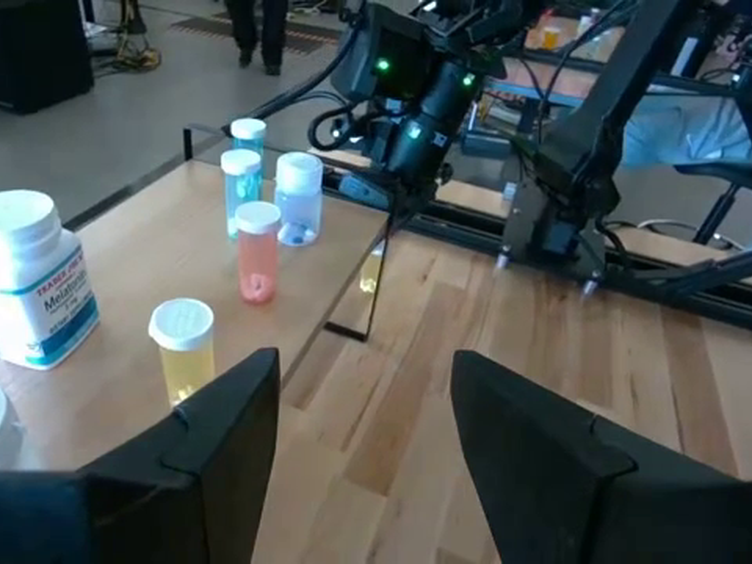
Query: Which is closer to the manipulator's fingertips, the pink bottle at (x=257, y=213) or the yellow bottle at (x=180, y=328)?
A: the pink bottle B: the yellow bottle
Result: B
Query: How far must I translate sideways so my jaws align with the white bottle at (x=24, y=267)?
A: 15.1 centimeters to the left B: 15.1 centimeters to the right
Result: A
Query: i need the depth for the white bottle at (x=24, y=267)
A: 11.8 centimeters B: 23.3 centimeters
Result: B
